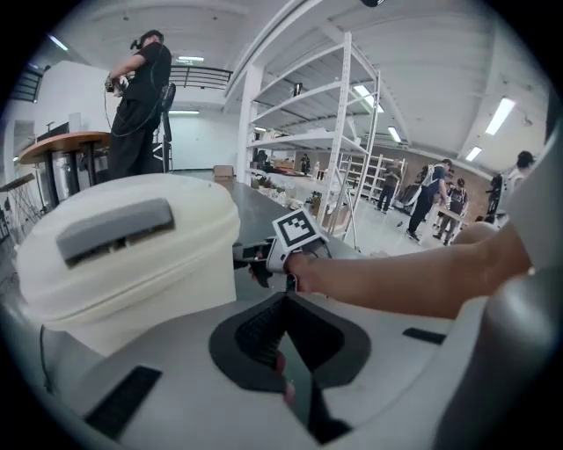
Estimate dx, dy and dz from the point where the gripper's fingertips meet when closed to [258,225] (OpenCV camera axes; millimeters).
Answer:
(-192, -58, 864)

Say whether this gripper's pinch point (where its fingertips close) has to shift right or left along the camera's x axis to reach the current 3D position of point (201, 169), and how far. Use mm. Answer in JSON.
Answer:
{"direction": "left", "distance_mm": 3263}

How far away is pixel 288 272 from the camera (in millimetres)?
222

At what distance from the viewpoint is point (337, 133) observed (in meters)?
0.80

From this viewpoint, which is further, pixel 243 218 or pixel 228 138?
pixel 228 138

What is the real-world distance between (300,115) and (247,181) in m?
1.54

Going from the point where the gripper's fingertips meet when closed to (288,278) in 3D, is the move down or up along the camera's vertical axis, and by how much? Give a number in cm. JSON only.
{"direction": "down", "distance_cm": 3.7}

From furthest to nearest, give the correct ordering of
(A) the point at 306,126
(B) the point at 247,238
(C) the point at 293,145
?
(A) the point at 306,126 → (C) the point at 293,145 → (B) the point at 247,238

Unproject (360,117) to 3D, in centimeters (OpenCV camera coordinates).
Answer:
(86.1, -121.9, 111.0)

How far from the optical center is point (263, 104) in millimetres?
1912

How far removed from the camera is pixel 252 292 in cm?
46.6

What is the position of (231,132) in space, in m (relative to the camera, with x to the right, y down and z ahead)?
(-2.083, -3.826, 4.544)

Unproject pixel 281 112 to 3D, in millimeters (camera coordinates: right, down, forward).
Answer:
(-26, -1491, 1433)

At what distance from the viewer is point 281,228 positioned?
0.22 m

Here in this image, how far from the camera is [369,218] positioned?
3294mm

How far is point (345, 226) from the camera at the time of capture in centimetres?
151.1

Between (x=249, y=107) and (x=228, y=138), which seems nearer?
(x=249, y=107)

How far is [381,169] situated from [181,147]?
8096 mm

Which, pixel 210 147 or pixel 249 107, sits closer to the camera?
pixel 249 107

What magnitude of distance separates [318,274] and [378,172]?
6.72m

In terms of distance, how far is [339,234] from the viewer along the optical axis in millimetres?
1451

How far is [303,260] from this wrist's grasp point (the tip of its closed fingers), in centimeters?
11.1

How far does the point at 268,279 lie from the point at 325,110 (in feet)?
5.91

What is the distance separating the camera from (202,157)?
4.40m

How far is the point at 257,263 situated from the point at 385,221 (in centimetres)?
432.5

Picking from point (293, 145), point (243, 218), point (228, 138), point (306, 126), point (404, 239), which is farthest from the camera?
point (228, 138)

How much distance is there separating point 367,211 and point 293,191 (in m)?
2.84
